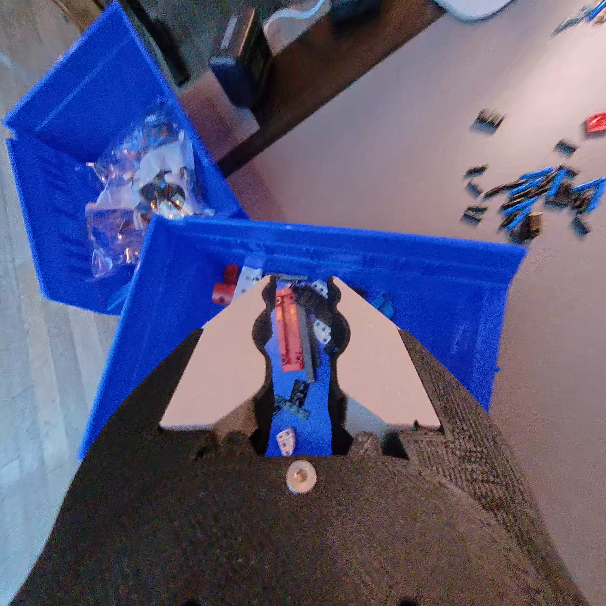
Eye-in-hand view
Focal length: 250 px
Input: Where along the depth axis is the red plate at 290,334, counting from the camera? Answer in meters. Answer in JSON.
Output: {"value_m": 0.271}
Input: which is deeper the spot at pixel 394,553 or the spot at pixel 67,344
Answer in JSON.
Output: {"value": "spot at pixel 67,344"}
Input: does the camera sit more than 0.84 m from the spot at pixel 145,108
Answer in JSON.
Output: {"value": false}
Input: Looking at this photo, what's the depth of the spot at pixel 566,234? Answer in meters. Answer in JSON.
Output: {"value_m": 0.222}
